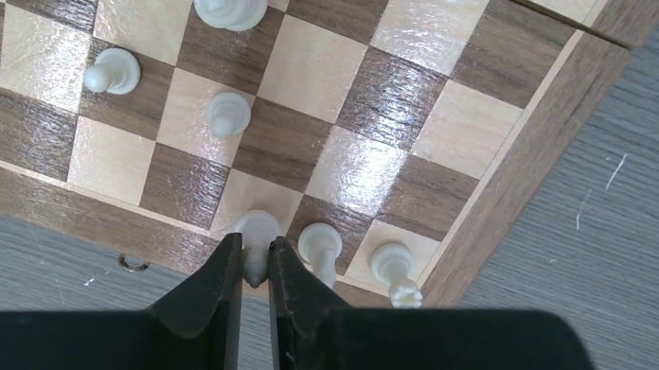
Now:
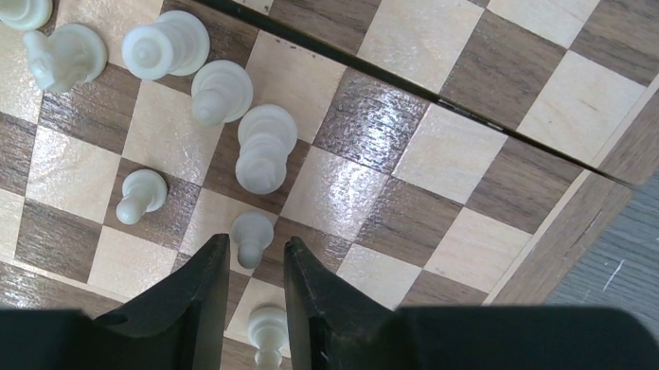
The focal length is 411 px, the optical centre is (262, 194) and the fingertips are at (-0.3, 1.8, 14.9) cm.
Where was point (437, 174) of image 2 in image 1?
[419, 42]
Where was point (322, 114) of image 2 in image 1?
out of view
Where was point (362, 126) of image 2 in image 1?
out of view
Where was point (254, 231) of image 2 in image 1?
[230, 111]
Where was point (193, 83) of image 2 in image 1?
out of view
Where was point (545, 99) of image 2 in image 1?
out of view
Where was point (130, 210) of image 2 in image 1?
[96, 75]
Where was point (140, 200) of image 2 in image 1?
[108, 70]
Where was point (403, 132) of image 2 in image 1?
out of view
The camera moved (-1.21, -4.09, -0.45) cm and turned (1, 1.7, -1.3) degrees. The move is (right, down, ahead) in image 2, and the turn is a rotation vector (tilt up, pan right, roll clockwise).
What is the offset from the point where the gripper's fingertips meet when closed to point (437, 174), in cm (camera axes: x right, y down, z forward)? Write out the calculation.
Match in image 1: (419, 42)
Lens distortion: small
Corrected for the turn = (419, 42) rotated by (-1, -1.7, 1.3) degrees = (408, 55)
Shift in y = 55 − 174 = -119 px
Pixels from centre = 55 − 194 = -139 px
Depth = (focal length × move down − pixels from centre × move ahead) ÷ shift = (411 × (-4.09) − (-139) × (-0.45)) ÷ (-119) = (-1680.99 − 62.55) ÷ (-119) = -1743.54 ÷ (-119) = 14.7 cm
Right of the camera = (x − centre x) × depth ÷ focal length = (437 − 262) × 14.7 ÷ 411 = 6.3 cm
Down from the camera = (y − centre y) × depth ÷ focal length = (174 − 194) × 14.7 ÷ 411 = -0.7 cm
From the fingertips = (right, down, depth) − fingertips = (6.3, -0.7, 14.7) − (-0.3, 1.8, 14.9) = (6.6, -2.5, -0.2) cm
Between the fingers? no
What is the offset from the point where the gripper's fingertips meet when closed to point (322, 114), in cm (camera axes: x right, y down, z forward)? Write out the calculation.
Match in image 1: out of view, so can't triangulate
Estimated depth ≈ 13.8 cm
Right of the camera = (x − centre x) × depth ÷ focal length = (322 − 262) × 13.8 ÷ 411 = 2.0 cm
Down from the camera = (y − centre y) × depth ÷ focal length = (114 − 194) × 13.8 ÷ 411 = -2.7 cm
From the fingertips = (right, down, depth) − fingertips = (2.0, -2.7, 13.8) − (-0.3, 1.8, 14.9) = (2.3, -4.5, -1.1) cm
Between the fingers? no
